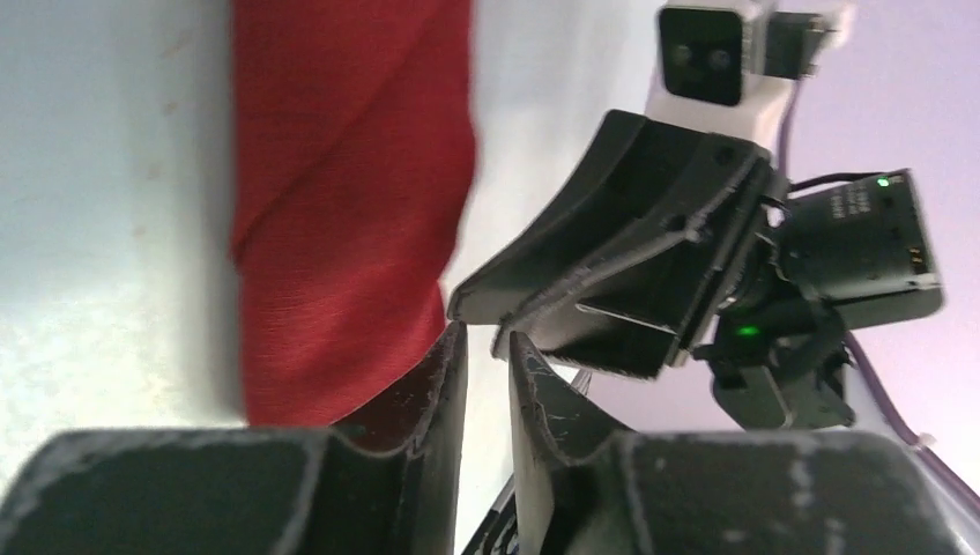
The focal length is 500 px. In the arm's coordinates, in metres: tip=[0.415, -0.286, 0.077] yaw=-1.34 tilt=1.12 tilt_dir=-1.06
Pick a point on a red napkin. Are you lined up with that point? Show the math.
Red napkin: pixel (351, 68)
Where the gripper would land if lowered straight down: (378, 302)
Gap right in the picture ≈ 0.010 m, after correcting for the viewing angle (in raw pixels, the point is left of the landing spot)
Gap up in the picture ≈ 0.070 m
Picture right, in the arm's axes = (cos(yaw), sin(yaw)) = (cos(-1.34), sin(-1.34)) = (0.229, -0.973)
Picture up, in the arm's axes = (-sin(yaw), cos(yaw)) = (0.973, 0.229)
Move = gap right × picture right + gap up × picture up = 0.010 × (0.229, -0.973) + 0.070 × (0.973, 0.229) = (0.070, 0.006) m
New position = tip + move = (0.415, -0.286) + (0.070, 0.006) = (0.485, -0.280) m
Distance to move = √(0.070² + 0.006²) = 0.070 m
Lined up (within 0.02 m)? 0.070 ≥ 0.02, so no
